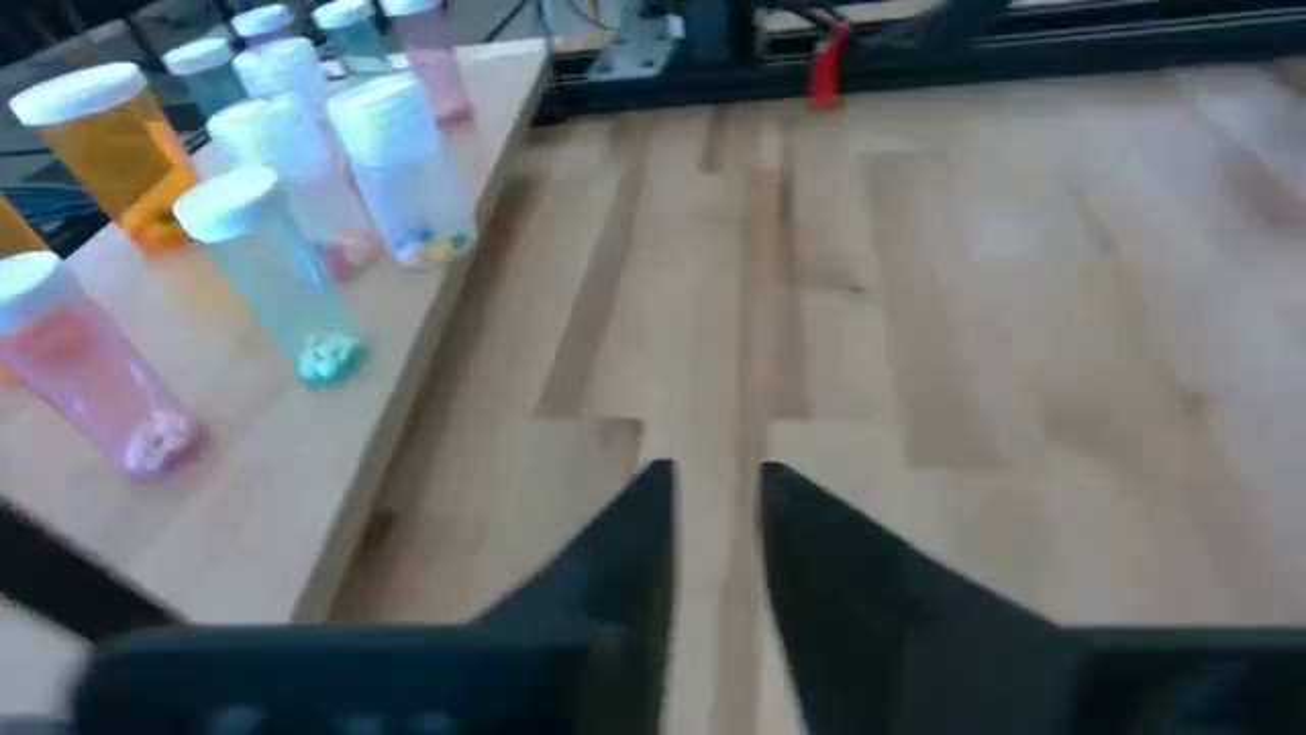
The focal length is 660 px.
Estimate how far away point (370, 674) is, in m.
0.035
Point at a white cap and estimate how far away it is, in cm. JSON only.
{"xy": [219, 211], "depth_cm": 17.0}
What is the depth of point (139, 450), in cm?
17.8
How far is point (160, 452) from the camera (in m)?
0.181
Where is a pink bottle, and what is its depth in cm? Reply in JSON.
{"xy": [70, 356], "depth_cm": 15.9}
